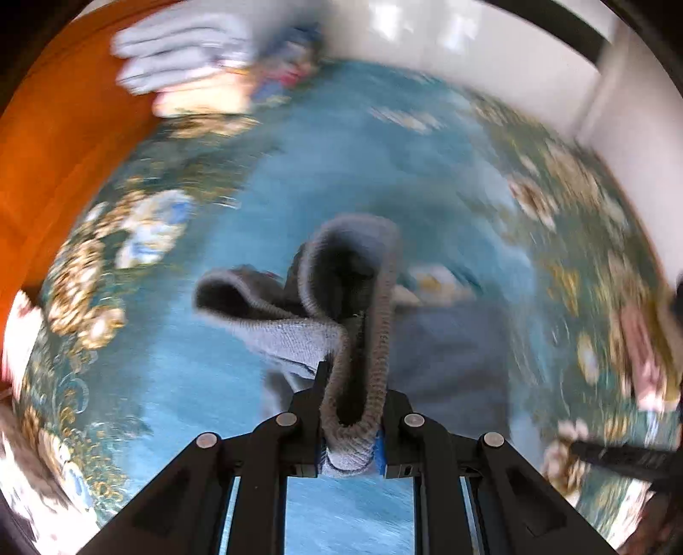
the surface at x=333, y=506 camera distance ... 24.6 cm.
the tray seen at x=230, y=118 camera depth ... Not in the image.
